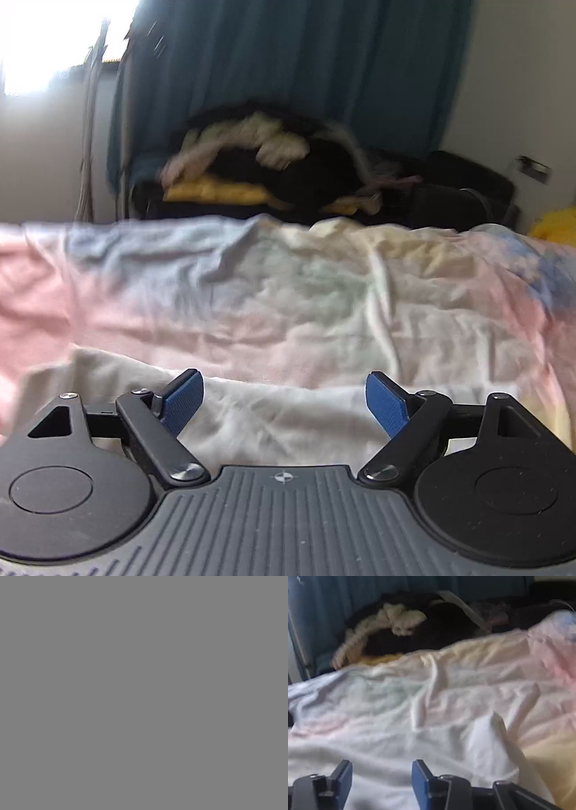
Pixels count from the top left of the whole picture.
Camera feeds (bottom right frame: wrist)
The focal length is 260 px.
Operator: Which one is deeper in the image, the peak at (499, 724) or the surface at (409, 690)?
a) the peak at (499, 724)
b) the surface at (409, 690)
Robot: b
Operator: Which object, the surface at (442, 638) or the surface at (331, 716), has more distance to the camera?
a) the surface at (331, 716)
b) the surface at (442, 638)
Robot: b
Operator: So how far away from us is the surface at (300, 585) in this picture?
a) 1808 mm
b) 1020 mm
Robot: b
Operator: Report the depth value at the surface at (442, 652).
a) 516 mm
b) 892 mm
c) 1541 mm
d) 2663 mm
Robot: a
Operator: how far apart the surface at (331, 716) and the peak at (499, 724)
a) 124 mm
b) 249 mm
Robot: b
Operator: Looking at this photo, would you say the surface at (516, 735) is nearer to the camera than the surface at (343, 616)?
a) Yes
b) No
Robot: a
